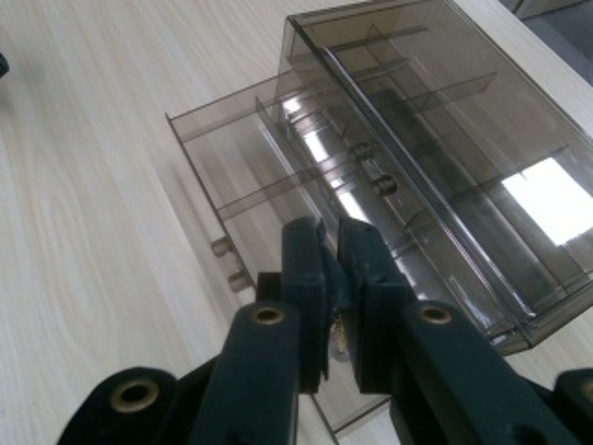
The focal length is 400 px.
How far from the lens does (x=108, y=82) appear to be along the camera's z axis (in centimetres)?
34.8

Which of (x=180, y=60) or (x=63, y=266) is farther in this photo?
(x=180, y=60)

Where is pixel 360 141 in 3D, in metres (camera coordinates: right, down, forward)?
(0.038, -0.048, 0.241)

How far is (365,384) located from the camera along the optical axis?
7.9cm

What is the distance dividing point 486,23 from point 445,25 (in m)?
0.24

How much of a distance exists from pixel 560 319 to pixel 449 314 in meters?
0.15

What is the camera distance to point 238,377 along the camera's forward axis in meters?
0.06

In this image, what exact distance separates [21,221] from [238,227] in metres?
0.15

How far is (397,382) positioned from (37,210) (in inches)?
11.65

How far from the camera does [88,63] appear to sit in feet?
1.16

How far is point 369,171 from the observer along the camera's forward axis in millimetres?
237

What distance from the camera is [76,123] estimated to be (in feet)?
1.06

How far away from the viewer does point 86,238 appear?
280 millimetres

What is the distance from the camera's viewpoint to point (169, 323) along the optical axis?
0.857 feet

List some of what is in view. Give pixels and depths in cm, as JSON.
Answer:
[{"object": "pulled-out drawer", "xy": [265, 177], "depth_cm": 32.5}]

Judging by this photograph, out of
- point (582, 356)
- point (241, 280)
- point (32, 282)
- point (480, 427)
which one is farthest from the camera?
point (582, 356)

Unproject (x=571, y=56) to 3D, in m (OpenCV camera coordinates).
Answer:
(1.009, -0.609, 1.487)

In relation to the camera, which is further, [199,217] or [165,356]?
[199,217]
